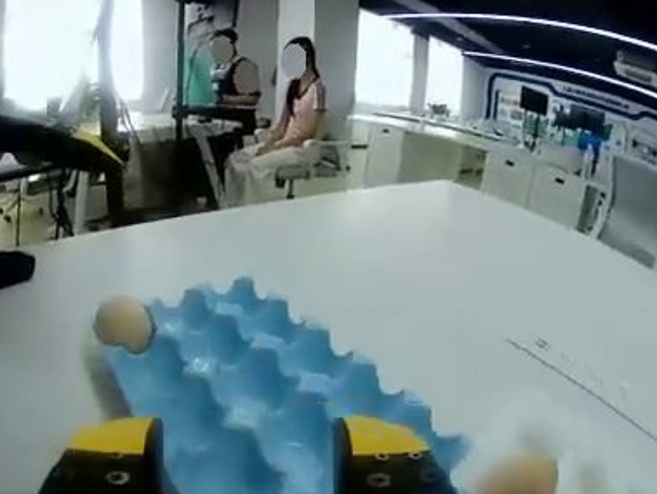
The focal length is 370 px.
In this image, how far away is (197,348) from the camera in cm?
22.9

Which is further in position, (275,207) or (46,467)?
(275,207)

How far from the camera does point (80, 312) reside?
0.274 m

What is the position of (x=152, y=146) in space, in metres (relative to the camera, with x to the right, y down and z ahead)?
(-0.959, -0.566, 1.800)

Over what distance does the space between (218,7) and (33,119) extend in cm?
149.5

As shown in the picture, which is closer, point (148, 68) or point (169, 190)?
point (169, 190)

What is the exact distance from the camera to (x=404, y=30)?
5.615 metres

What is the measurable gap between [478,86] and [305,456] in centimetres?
781.5

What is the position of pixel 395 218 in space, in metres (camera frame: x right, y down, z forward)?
(0.116, -0.048, 0.618)

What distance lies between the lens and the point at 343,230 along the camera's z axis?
1.777 ft

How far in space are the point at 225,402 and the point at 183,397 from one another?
2.7cm

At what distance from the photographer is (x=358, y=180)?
3.619 meters

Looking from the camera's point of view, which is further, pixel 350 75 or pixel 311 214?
pixel 350 75

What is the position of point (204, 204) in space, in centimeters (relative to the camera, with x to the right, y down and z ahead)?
(-74.1, -25.9, 209.4)

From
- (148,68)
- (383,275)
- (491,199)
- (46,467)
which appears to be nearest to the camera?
(46,467)

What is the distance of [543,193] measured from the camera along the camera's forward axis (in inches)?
84.09

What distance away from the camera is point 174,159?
177.2 centimetres

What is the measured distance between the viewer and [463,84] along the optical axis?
21.099 ft

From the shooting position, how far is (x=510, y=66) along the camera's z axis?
6116 mm

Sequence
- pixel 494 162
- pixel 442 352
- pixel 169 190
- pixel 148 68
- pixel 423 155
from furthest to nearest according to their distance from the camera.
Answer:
pixel 148 68
pixel 423 155
pixel 494 162
pixel 169 190
pixel 442 352

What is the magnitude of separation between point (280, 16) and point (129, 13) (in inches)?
73.40

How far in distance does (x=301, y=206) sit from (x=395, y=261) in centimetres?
23.2

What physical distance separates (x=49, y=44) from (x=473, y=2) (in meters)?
5.705
